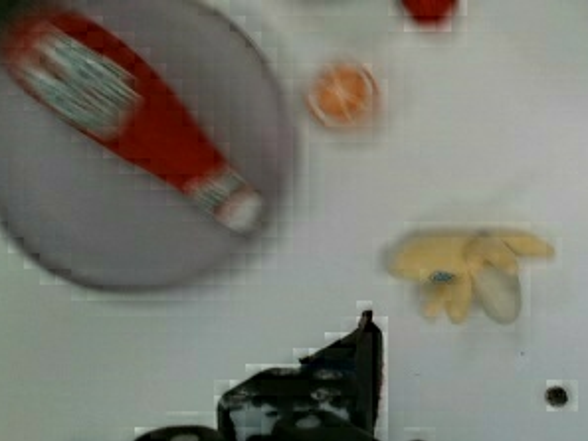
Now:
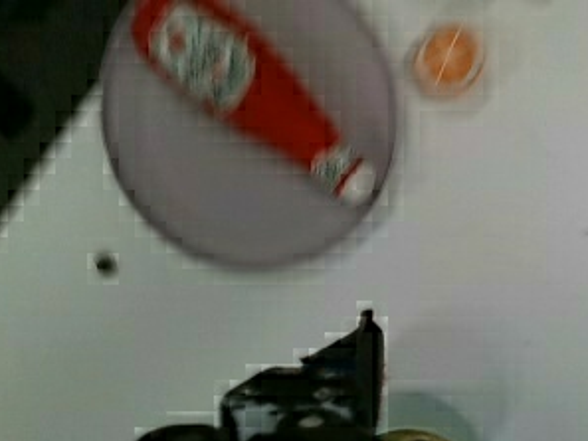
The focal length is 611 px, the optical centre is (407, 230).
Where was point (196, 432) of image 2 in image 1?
on the gripper
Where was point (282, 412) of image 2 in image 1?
on the gripper
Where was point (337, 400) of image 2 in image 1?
on the gripper
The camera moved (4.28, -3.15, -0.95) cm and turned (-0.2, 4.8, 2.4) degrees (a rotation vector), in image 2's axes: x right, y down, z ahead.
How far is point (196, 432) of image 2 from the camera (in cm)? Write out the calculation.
Match in image 1: it moves with the camera, so can't triangulate
Estimated depth ≈ 9.6 cm
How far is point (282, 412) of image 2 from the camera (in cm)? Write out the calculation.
Match in image 1: it moves with the camera, so can't triangulate
Estimated depth ≈ 10.5 cm
